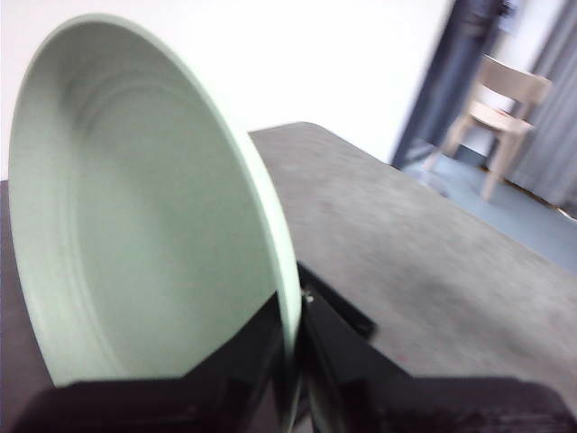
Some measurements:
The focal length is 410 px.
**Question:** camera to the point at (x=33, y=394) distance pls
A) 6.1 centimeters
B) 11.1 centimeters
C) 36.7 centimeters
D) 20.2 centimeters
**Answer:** C

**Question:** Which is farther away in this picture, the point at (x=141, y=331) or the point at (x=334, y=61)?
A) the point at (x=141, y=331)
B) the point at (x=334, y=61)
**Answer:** B

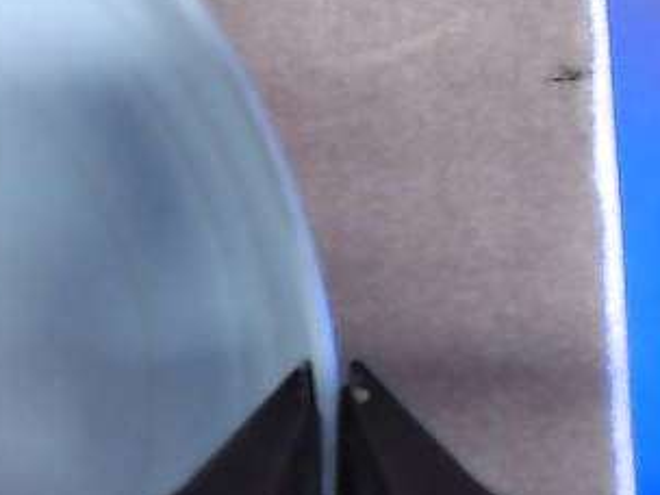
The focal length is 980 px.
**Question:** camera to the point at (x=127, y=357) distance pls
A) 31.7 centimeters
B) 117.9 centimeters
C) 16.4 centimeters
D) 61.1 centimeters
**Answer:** C

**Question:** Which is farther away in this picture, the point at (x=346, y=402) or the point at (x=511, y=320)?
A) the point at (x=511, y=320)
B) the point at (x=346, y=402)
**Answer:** A

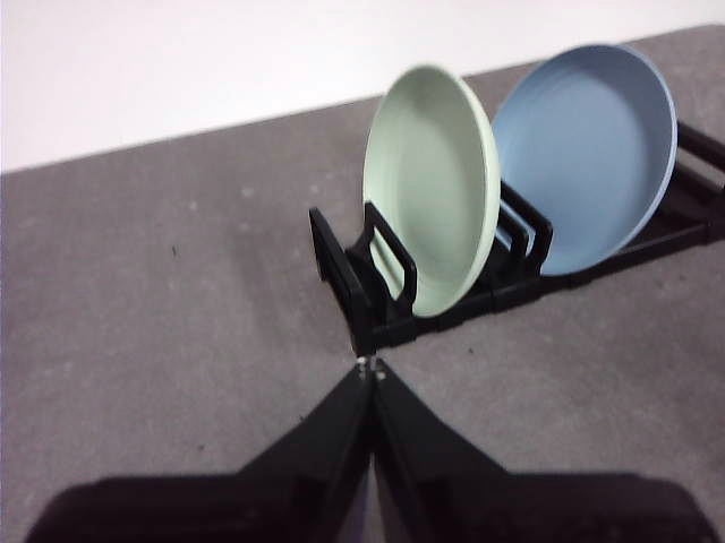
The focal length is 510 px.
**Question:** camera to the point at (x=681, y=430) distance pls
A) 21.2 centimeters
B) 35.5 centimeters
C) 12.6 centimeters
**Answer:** B

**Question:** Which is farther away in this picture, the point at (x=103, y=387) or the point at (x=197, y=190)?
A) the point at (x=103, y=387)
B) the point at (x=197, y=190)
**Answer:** B

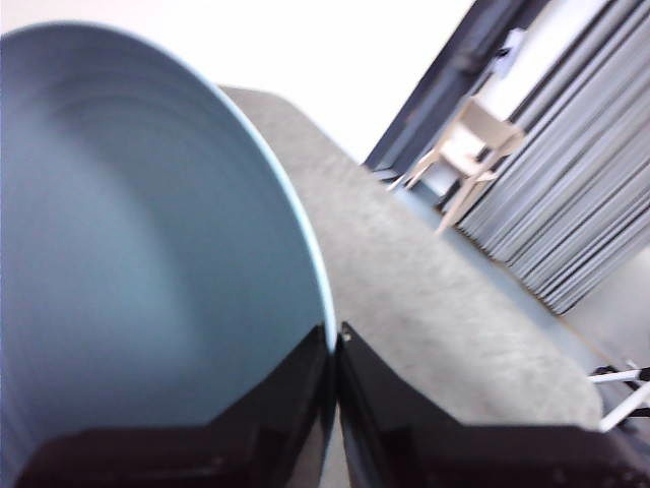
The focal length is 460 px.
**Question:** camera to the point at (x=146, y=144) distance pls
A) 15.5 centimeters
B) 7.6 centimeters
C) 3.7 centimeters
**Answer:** A

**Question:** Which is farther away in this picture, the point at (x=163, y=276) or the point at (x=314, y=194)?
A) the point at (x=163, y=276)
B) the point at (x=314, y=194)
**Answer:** B

